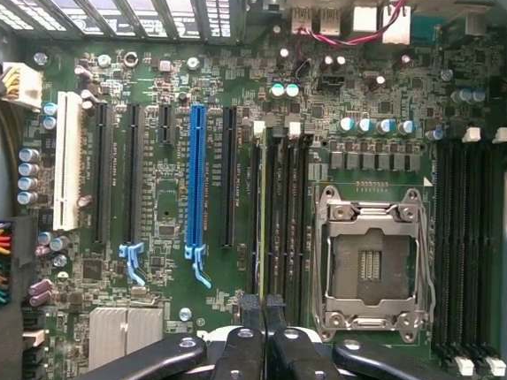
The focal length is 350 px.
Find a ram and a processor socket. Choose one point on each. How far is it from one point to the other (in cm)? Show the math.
Ram: pixel (262, 216), depth: about 22.5 cm
Processor socket: pixel (369, 265), depth: about 22.9 cm
Gap across the image: about 7.8 cm
Depth gap = 22.9 - 22.5 = 0.4 cm
Distance = sqrt(gap across the image^2 + depth gap^2) = sqrt(7.8^2 + 0.4^2) = 7.8 cm
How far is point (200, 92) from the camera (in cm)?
22.9
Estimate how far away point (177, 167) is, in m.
0.228
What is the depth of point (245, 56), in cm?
23.1
